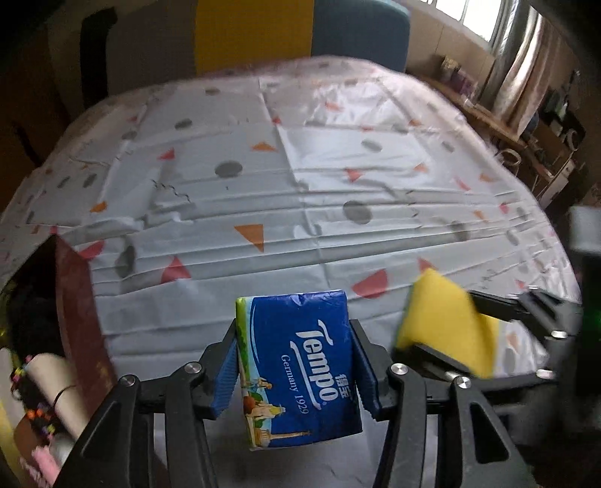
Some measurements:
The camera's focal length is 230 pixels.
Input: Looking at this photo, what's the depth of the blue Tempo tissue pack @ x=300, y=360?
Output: ~3 inches
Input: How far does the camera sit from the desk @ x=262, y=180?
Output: ~9 inches
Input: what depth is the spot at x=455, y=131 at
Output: ~13 inches
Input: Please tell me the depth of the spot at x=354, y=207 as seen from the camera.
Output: ~9 inches
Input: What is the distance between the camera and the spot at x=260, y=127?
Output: ~11 inches
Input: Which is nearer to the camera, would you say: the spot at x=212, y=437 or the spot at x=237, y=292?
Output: The spot at x=212, y=437
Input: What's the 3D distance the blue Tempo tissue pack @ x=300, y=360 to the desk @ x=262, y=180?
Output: ~8 inches
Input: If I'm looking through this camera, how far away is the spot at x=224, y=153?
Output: ~10 inches
